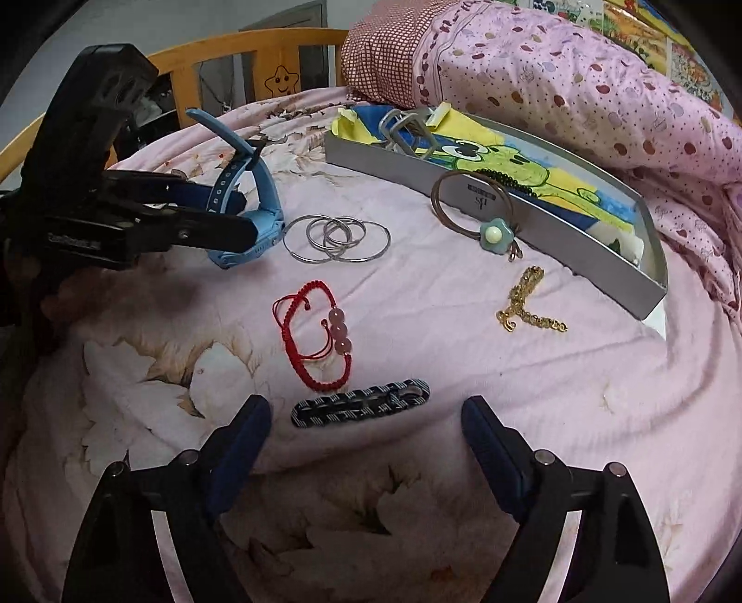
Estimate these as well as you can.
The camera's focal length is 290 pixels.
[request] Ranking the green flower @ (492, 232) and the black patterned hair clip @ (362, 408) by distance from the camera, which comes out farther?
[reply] The green flower is the more distant one.
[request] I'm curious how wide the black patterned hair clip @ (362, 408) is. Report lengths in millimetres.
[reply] Maybe 13 mm.
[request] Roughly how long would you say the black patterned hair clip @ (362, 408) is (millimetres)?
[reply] It comes to about 59 mm.
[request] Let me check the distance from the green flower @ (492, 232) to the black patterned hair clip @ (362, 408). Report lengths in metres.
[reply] approx 0.140 m
